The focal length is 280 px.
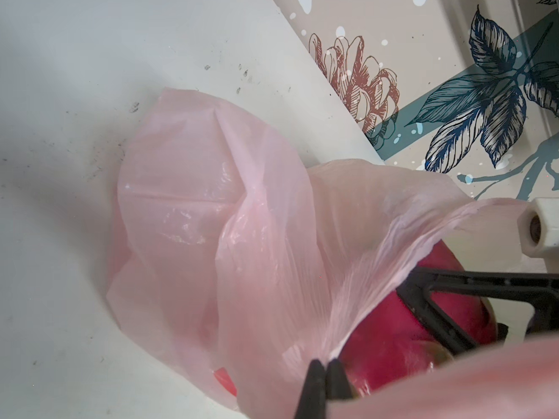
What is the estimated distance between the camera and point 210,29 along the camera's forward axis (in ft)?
1.153

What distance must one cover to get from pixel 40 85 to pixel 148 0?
0.148m

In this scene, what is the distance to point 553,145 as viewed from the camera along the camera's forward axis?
0.539 m

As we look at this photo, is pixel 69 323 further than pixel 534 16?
No

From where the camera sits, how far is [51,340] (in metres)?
0.169

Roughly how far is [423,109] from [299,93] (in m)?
0.297

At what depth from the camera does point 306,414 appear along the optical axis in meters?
0.070

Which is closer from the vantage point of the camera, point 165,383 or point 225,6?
point 165,383

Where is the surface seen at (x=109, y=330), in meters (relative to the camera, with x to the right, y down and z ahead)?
(-0.098, 0.067, 0.187)

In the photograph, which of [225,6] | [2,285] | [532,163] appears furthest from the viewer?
[532,163]

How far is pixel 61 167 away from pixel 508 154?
0.765m

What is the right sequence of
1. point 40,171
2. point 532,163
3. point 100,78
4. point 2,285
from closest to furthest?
1. point 2,285
2. point 40,171
3. point 100,78
4. point 532,163

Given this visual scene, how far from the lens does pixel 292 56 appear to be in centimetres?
48.3

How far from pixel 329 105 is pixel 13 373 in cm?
50.4

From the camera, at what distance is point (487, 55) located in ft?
1.557

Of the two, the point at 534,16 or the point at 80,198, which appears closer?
the point at 80,198

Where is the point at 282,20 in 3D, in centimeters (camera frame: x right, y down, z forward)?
(0.9, -30.7, 50.2)

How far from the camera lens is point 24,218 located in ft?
0.585

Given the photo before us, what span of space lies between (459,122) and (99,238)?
0.653 m

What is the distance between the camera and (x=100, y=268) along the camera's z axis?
0.635 ft

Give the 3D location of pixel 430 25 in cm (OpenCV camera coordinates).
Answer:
(27.0, -30.7, 47.2)

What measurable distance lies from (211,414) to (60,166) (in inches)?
7.11

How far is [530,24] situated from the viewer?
0.426m
